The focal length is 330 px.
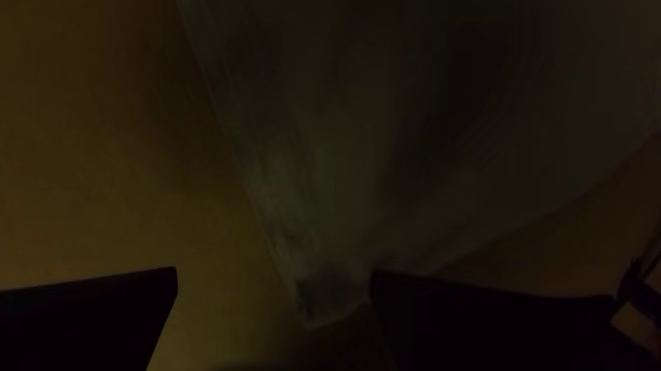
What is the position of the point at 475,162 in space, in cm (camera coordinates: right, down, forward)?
(7.3, -1.2, 15.5)

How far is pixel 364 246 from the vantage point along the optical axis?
0.155 meters

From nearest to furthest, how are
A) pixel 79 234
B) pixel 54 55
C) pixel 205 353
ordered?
pixel 54 55
pixel 79 234
pixel 205 353

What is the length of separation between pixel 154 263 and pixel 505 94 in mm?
196

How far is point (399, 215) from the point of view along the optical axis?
15.4 cm

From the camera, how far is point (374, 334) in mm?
170

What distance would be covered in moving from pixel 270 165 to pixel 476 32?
120 mm

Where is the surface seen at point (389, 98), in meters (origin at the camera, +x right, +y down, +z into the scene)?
(0.026, -0.038, 0.140)

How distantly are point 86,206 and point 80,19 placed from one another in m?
0.092

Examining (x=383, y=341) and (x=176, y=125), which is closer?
(x=176, y=125)

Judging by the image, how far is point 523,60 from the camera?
0.485ft

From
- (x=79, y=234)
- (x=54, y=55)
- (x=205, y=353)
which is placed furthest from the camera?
(x=205, y=353)

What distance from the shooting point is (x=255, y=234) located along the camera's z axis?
14.4cm

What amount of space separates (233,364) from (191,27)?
175 mm

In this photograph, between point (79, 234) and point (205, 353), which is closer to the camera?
point (79, 234)

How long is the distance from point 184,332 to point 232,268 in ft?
0.165

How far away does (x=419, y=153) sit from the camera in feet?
0.487

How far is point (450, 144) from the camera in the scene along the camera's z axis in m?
0.150

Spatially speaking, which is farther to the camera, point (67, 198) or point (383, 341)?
point (383, 341)

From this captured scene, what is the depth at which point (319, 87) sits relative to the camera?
0.134 meters

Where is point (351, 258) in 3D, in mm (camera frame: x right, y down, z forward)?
(10, 35, 155)

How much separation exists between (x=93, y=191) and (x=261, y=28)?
0.352 feet

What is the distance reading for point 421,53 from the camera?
0.138 m
